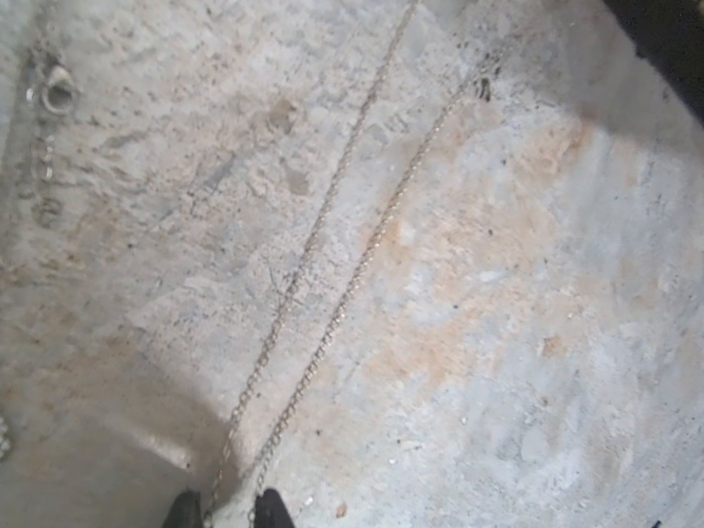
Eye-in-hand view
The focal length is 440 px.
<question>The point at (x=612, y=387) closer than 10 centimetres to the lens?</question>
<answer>no</answer>
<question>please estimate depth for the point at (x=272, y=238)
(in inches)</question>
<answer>3.7 inches or so.</answer>
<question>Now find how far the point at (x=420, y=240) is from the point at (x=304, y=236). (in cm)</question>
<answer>Somewhere around 3.6 centimetres.</answer>
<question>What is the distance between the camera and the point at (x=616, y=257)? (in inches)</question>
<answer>The point at (x=616, y=257) sits about 7.3 inches away.</answer>
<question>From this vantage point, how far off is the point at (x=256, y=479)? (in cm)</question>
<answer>Close to 10.2 centimetres.</answer>
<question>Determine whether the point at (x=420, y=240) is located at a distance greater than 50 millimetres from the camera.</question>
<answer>yes</answer>
